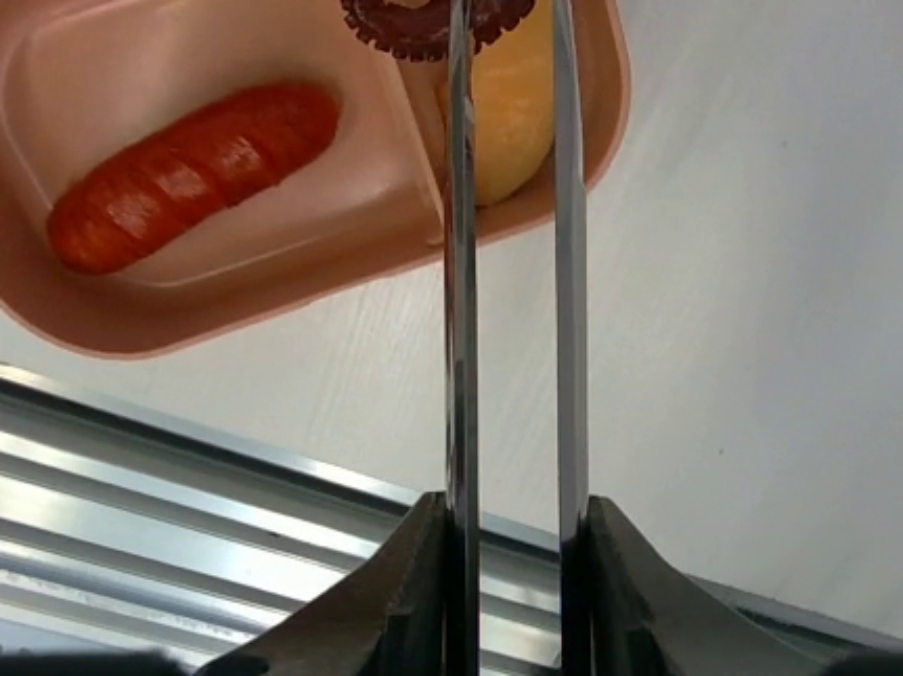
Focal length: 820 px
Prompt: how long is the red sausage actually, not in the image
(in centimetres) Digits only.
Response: 9.3

